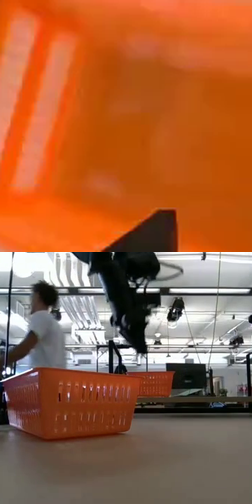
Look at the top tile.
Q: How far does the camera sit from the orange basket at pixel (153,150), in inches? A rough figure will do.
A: Somewhere near 10 inches.
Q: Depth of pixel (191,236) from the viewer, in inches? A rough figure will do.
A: Around 9 inches.
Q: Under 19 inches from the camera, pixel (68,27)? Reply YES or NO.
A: YES
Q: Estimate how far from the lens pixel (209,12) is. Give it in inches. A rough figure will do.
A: 7 inches from the camera.
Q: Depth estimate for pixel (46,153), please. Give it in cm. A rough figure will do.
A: Around 26 centimeters.
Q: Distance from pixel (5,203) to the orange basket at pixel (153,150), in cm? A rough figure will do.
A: That's roughly 7 centimeters.
